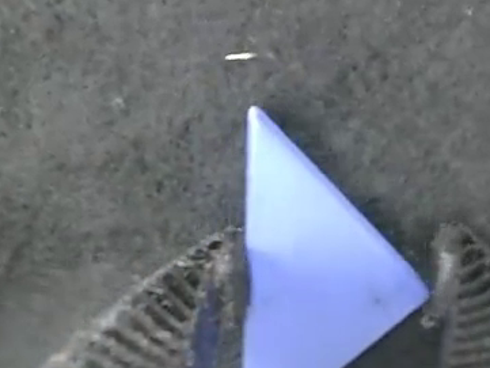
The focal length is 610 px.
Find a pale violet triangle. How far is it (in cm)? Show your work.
Pixel: (310, 283)
Edges: (249, 274), (420, 278)
Apparent size = √((420 − 249)² + (278 − 274)²) = 171 px
True size ≈ 3.3 cm
Distance = focal length × true size ÷ apparent size = 610 × 3.3 ÷ 171 = 11.8 cm
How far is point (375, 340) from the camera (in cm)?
11.8
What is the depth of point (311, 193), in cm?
11.9
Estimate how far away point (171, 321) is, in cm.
9.9
